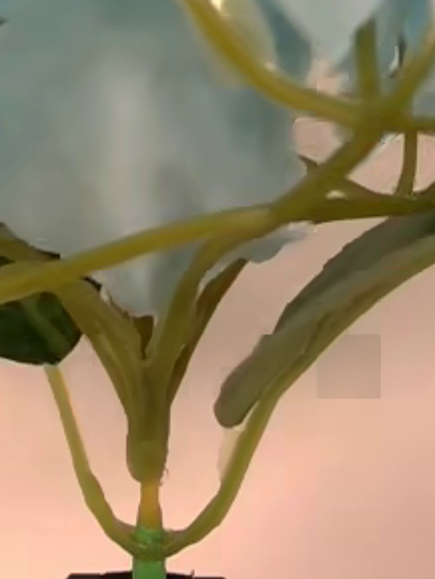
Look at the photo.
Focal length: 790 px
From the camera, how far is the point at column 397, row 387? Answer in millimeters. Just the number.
206
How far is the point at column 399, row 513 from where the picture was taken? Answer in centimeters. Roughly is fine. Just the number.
21
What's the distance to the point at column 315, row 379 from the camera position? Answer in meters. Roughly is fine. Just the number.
0.20
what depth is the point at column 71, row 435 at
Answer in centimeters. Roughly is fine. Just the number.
20
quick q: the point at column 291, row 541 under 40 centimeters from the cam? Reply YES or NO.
YES
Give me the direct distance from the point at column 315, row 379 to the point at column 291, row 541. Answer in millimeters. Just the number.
44
